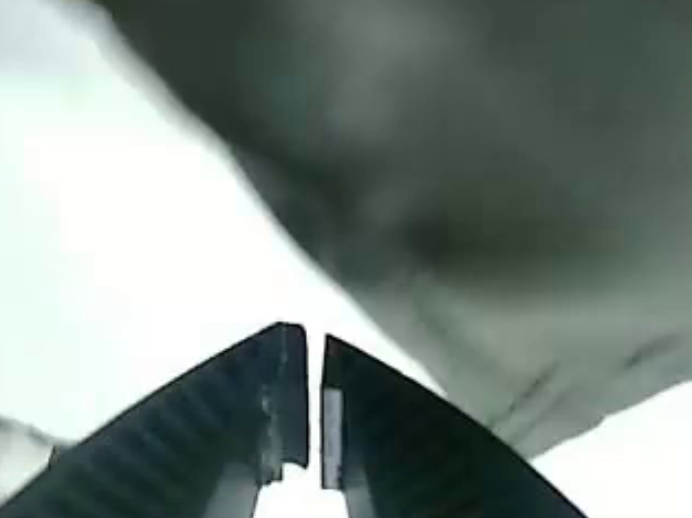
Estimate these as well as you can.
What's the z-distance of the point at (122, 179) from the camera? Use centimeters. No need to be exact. 16 centimeters
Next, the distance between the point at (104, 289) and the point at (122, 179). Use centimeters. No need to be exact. 3 centimeters
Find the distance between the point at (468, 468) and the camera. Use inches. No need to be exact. 4 inches
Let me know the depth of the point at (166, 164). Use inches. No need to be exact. 6 inches
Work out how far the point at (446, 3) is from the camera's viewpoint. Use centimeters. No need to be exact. 12 centimeters
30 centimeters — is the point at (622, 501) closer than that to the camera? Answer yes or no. yes
